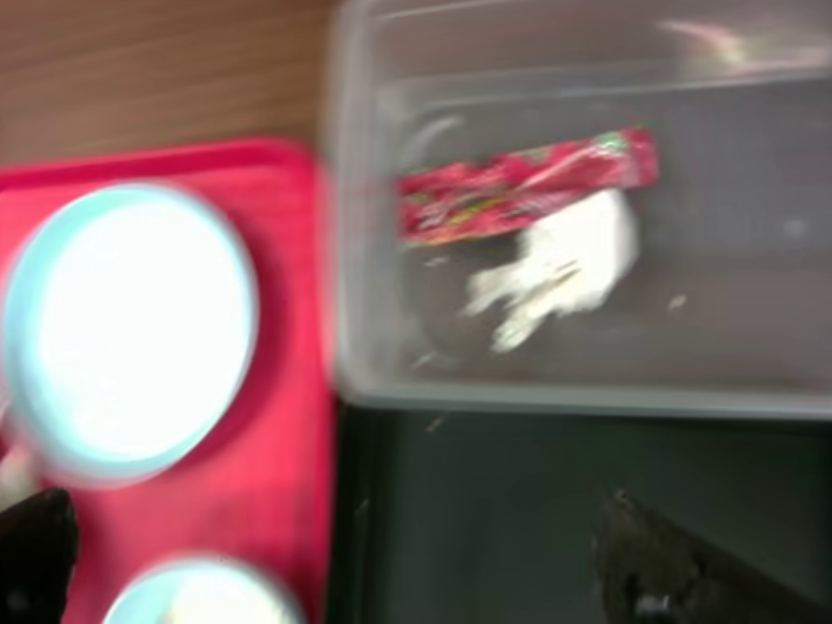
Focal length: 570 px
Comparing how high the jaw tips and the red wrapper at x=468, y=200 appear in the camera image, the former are lower.
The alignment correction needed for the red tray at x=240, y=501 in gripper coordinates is 2.2 inches left and 6.8 inches down.
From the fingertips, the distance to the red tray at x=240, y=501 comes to 10.3 inches.
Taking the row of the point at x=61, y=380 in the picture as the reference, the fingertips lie below it.
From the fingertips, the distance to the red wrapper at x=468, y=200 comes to 9.9 inches.
